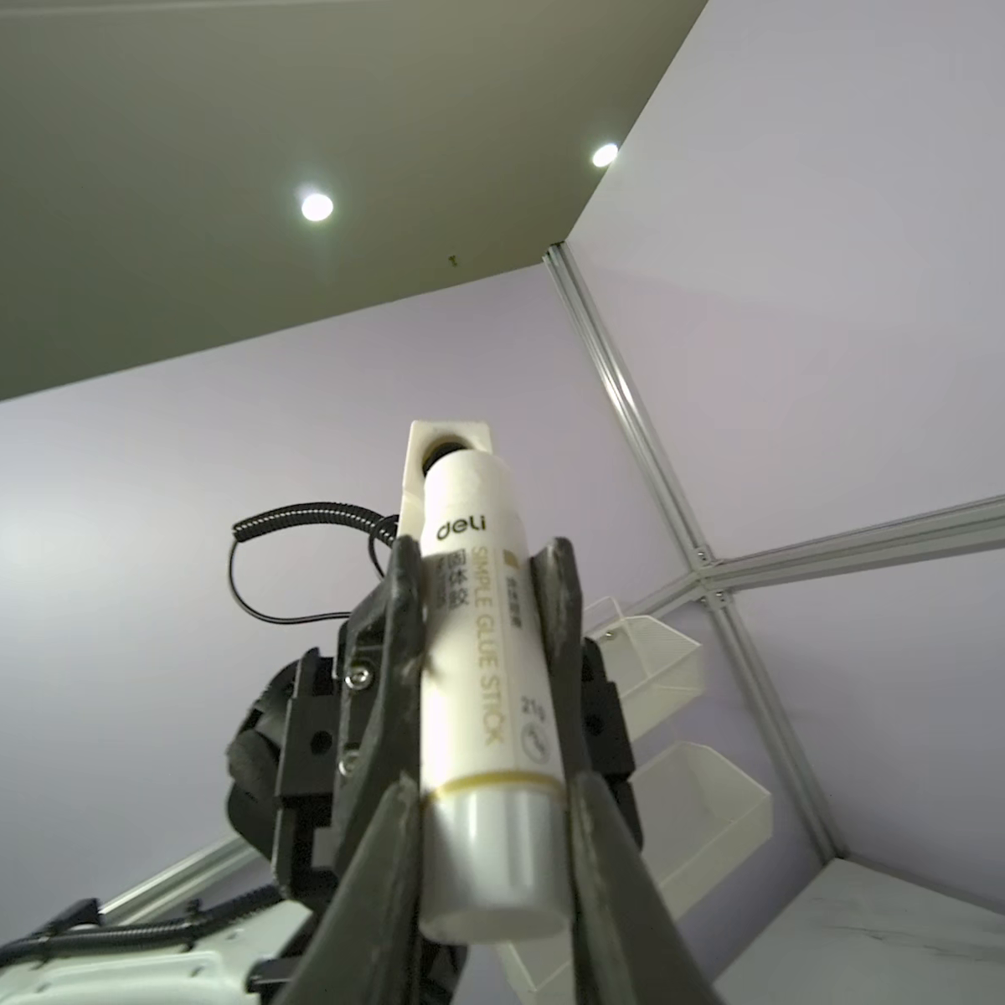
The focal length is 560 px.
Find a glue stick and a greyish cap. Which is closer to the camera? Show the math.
Glue stick: pixel (480, 662), depth ≈ 9.7 cm
Greyish cap: pixel (492, 861), depth ≈ 7.2 cm
Depths: 7.2 < 9.7
Answer: greyish cap
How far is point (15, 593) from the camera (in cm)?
63.3
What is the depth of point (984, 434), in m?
0.50
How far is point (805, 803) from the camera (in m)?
0.83
